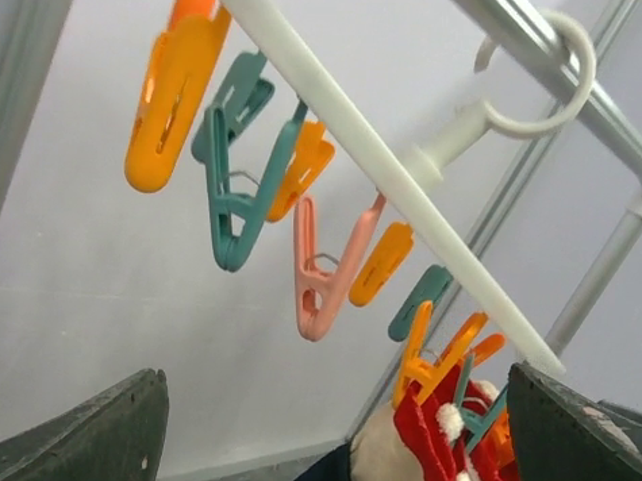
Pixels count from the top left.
### What's the left-right separation from the fingertips to the orange clip at pixel (188, 45) (mm)?
Left by 47 millimeters

### Which side of the fingers is the grey rack pole at pixel (10, 15) on, and how far over (mm)?
Left by 68 millimeters

### How far ahead of your fingertips is the orange clip at pixel (188, 45), counting only the way the gripper faces (mm)?
104 millimeters

